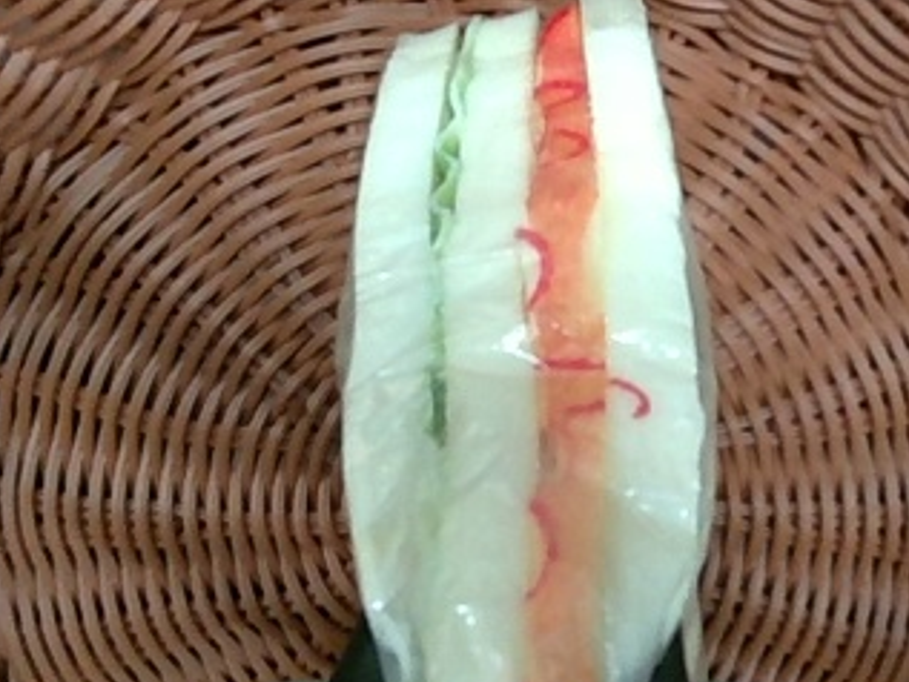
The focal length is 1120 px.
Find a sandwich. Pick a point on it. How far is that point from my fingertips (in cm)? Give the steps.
Where the fingertips would meet: pixel (530, 637), depth ≈ 16.3 cm
Sandwich: pixel (526, 439), depth ≈ 14.1 cm
Ahead = object depth - fingertip depth = 14.1 - 16.3 = -2.2 cm
Right of the fingertips ≈ 0.1 cm
Down from the fingertips ≈ -3.2 cm
Total distance = √(ahead² + right² + down²) = √((-2.2)² + 0.1² + (-3.2)²) = 3.9 cm
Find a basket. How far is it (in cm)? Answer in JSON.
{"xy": [32, 296], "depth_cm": 23.4}
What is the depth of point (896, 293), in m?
0.236
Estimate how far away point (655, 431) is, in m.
0.142
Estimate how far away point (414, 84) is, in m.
0.170
